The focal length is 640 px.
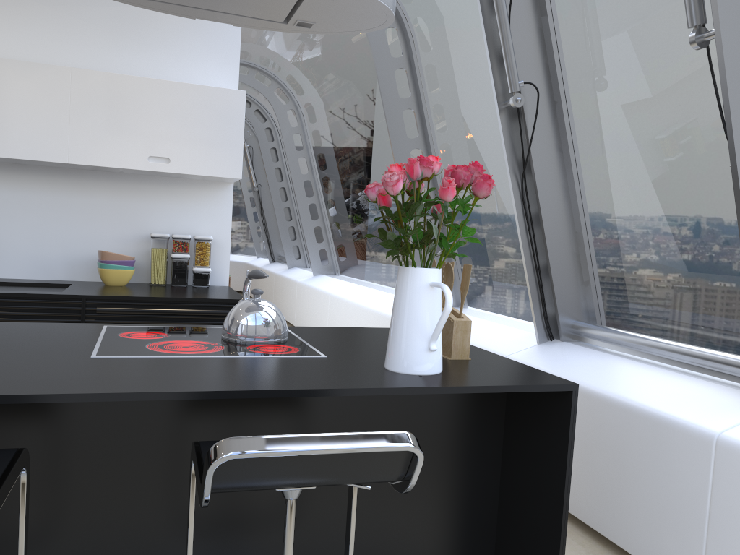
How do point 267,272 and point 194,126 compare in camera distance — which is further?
point 267,272

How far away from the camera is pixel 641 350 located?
2.97m

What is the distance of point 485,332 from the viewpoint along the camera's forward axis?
12.9ft

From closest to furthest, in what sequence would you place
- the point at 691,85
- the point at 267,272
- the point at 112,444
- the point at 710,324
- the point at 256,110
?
the point at 112,444 → the point at 691,85 → the point at 710,324 → the point at 256,110 → the point at 267,272

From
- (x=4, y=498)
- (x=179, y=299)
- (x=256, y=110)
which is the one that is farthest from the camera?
(x=256, y=110)

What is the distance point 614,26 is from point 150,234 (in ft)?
8.91

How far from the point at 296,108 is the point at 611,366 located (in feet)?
19.6

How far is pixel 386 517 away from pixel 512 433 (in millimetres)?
464

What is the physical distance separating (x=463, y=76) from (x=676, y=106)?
1.75 meters

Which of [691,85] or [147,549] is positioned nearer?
[147,549]

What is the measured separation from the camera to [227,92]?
12.2ft

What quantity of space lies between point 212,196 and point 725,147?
2857mm

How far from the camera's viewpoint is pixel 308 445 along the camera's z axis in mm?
1116

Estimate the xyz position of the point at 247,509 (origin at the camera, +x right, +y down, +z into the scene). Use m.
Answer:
(-0.34, 0.64, 1.78)

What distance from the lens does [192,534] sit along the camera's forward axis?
4.78ft

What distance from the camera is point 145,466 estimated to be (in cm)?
169

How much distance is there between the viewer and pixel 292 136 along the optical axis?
7.98 metres

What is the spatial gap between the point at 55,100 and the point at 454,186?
273 cm

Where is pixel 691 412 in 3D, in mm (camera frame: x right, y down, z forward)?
(1168, 492, 2325)

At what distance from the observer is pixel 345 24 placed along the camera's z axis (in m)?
2.19

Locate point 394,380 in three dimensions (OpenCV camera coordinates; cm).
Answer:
(6, 26, 163)

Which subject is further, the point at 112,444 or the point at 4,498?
the point at 112,444

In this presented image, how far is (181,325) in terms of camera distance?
2329 mm
